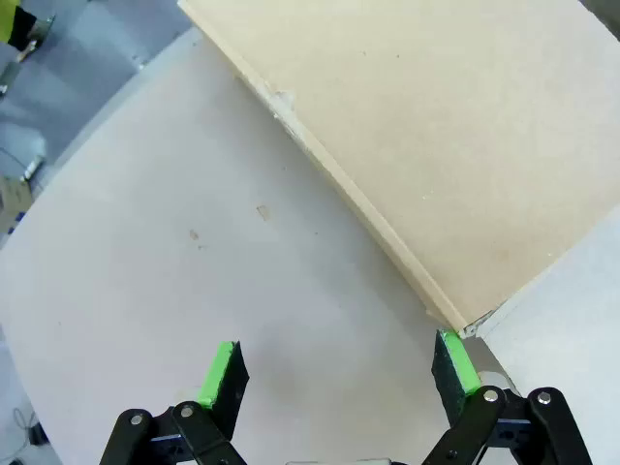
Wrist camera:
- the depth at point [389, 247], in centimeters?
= 14.1
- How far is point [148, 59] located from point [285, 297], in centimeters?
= 164.6
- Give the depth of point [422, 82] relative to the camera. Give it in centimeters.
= 13.4
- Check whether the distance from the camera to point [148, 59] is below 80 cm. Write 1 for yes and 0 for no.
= 0
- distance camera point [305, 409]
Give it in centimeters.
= 23.4
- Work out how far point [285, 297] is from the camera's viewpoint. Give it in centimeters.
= 24.7
